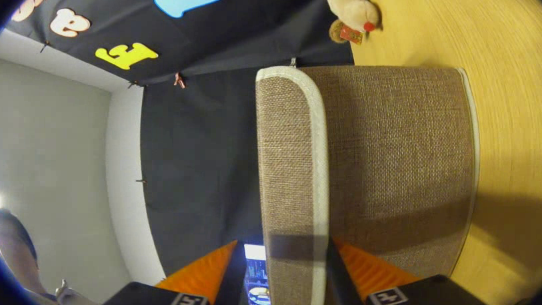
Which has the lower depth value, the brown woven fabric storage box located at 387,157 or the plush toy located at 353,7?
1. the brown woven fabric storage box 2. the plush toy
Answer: 1. the brown woven fabric storage box
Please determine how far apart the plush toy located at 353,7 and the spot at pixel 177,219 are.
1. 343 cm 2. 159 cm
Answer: 2. 159 cm
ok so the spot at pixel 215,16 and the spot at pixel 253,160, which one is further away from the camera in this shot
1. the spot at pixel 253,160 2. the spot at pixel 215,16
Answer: 1. the spot at pixel 253,160
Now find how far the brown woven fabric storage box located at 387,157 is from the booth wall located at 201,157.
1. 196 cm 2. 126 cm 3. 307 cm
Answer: 2. 126 cm
